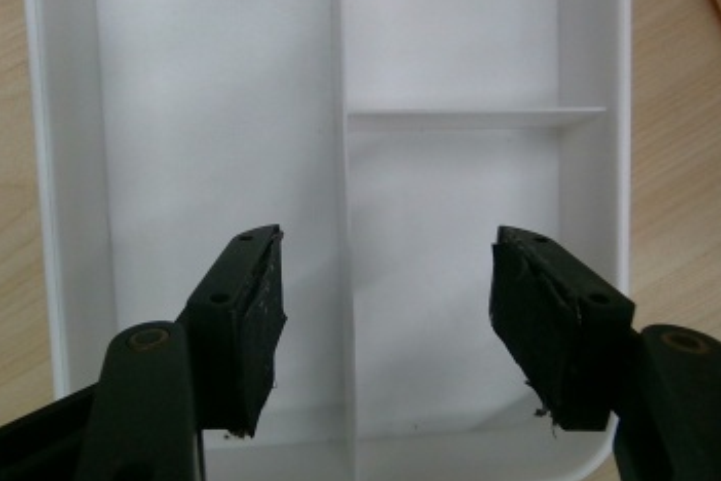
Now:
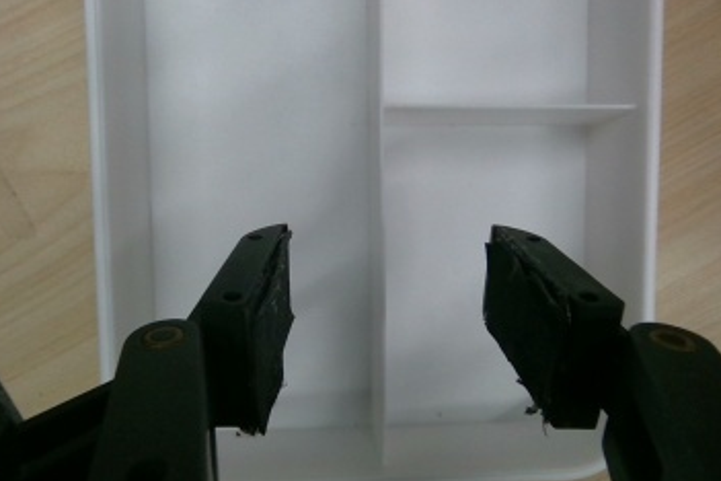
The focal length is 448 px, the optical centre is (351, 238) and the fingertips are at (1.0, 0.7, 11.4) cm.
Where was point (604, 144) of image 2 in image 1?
[577, 147]
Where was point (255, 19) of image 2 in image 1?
[215, 21]
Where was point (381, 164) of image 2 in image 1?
[346, 171]
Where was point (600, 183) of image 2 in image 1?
[574, 187]
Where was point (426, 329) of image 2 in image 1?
[401, 339]
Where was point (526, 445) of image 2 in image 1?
[512, 454]
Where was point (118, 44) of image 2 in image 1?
[65, 48]
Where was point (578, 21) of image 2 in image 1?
[548, 22]
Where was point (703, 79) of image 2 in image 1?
[674, 79]
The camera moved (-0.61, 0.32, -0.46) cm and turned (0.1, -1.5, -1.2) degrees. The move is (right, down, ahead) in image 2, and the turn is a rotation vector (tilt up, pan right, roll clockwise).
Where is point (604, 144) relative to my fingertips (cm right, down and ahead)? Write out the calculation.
Match in image 1: (577, 147)
Lens distortion: small, but the point shifts too little to triangulate reliably
Estimated depth ≈ 14.2 cm
Right of the camera = (x − centre x) × depth / focal length = (604 − 351) × 14.2 / 448 = 8.0 cm
Down from the camera = (y − centre y) × depth / focal length = (144 − 238) × 14.2 / 448 = -3.0 cm
From the fingertips = (right, down, depth) − fingertips = (8.0, -3.0, 14.2) − (1.0, 0.7, 11.4) = (7.0, -3.7, 2.8) cm
Between the fingers? no
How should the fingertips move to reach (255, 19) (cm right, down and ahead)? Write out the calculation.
Match in image 1: (215, 21)
Lens distortion: small
With the camera's turn undone = (215, 21) rotated by (-0.1, 1.5, 1.2) degrees = (232, 21)
Parallax in x = 232 − 255 = -23 px
Pixels from centre = 232 − 351 = -119 px
Depth = (focal length × move right − pixels from centre × move ahead) / parallax = (448 × (-0.61) − (-119) × (-0.46)) / (-23) = (-273.28 − 54.74) / (-23) = -328.02 / (-23) = 14.3 cm
Right of the camera = (x − centre x) × depth / focal length = (255 − 351) × 14.3 / 448 = -3.1 cm
Down from the camera = (y − centre y) × depth / focal length = (19 − 238) × 14.3 / 448 = -7.0 cm
From the fingertips = (right, down, depth) − fingertips = (-3.1, -7.0, 14.3) − (1.0, 0.7, 11.4) = (-4.1, -7.7, 2.9) cm
Between the fingers? no
